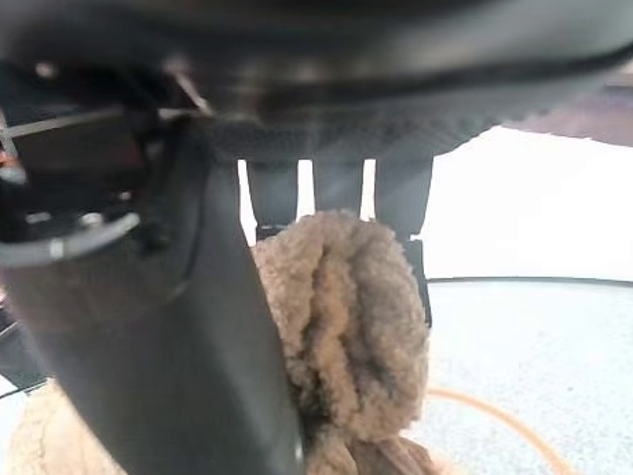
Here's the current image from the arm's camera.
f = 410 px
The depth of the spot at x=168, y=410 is 63 millimetres.
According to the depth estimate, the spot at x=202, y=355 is 60 millimetres from the camera.
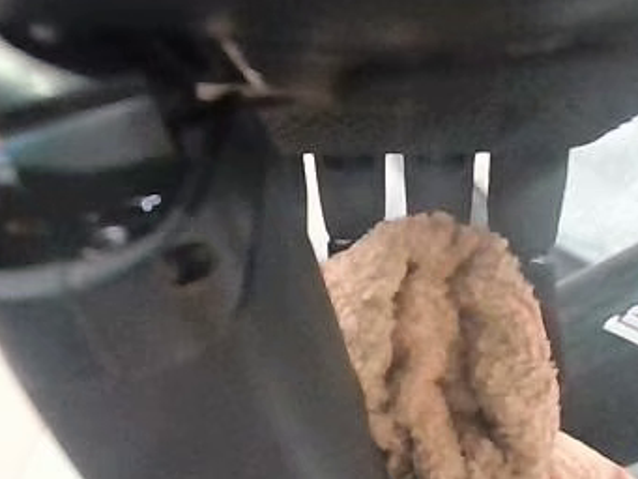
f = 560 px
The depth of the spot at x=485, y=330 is 81 millimetres.
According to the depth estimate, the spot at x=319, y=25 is 55 millimetres from the camera.
